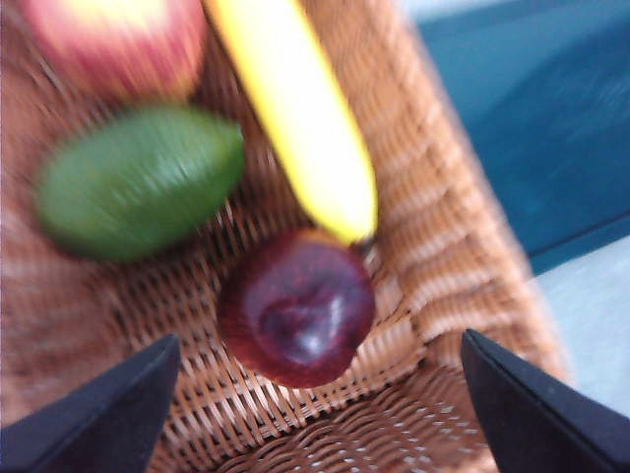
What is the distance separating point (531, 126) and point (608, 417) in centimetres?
22.0

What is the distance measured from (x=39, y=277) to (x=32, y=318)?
0.02 meters

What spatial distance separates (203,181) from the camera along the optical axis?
0.18 meters

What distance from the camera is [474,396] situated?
11.2 centimetres

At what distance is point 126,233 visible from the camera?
0.17 m

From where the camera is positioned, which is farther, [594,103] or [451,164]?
[594,103]

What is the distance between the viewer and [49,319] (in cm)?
16.9

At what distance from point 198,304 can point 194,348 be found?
0.065 feet

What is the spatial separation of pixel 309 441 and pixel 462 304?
0.09 meters

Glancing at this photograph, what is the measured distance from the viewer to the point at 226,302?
0.572ft

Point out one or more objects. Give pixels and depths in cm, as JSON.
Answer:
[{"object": "red-yellow apple", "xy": [119, 40], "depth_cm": 16.9}, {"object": "banana", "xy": [300, 109], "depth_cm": 19.4}, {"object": "wicker basket", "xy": [433, 247], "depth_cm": 20.1}, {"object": "plum", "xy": [297, 308], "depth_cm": 16.1}, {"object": "green oval fruit", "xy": [139, 181], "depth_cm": 16.7}]

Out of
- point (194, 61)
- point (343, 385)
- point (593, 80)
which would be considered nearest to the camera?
point (194, 61)

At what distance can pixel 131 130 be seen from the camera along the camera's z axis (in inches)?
6.66

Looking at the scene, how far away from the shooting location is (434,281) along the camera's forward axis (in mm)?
207

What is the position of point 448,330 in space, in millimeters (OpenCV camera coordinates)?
(58, 43, 208)

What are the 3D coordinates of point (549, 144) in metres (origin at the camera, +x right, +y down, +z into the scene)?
(0.132, -0.054, 0.261)

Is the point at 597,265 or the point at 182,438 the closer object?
the point at 182,438

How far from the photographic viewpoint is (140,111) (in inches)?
6.85
